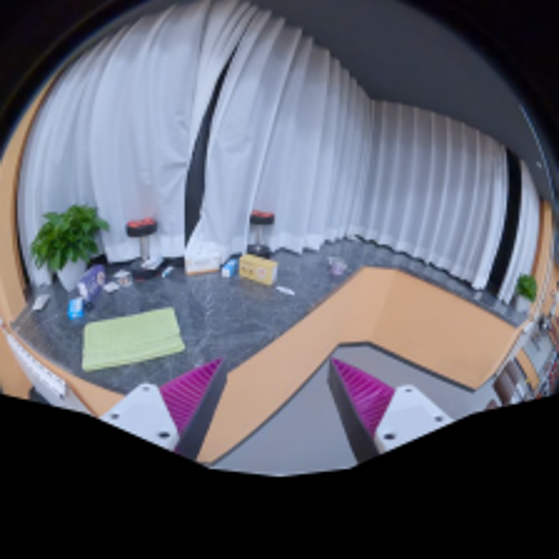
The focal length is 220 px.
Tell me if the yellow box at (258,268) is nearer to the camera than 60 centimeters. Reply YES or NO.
NO
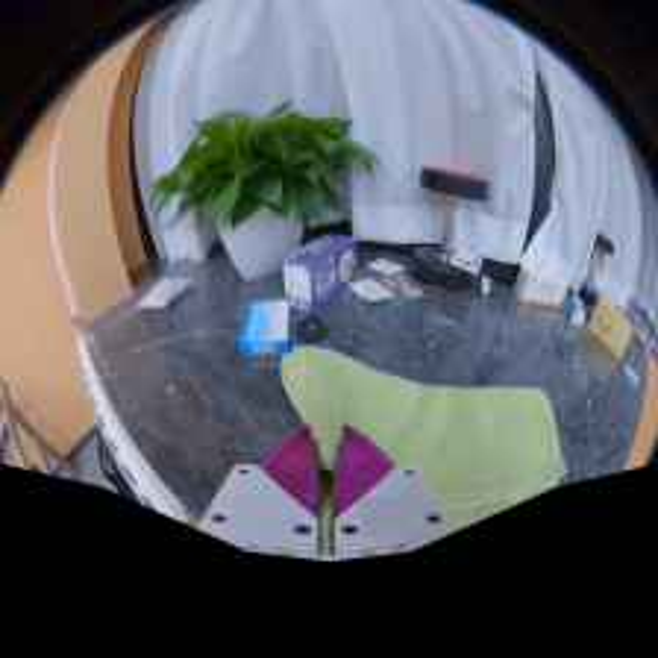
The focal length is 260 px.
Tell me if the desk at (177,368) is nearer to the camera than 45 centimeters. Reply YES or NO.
YES
